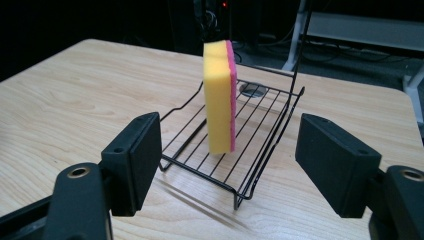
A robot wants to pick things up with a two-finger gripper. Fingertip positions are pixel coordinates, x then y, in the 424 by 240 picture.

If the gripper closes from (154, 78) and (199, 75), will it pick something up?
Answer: No

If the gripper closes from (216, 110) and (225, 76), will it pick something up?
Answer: No

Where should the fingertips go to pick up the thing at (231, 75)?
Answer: [[195, 83], [244, 80]]

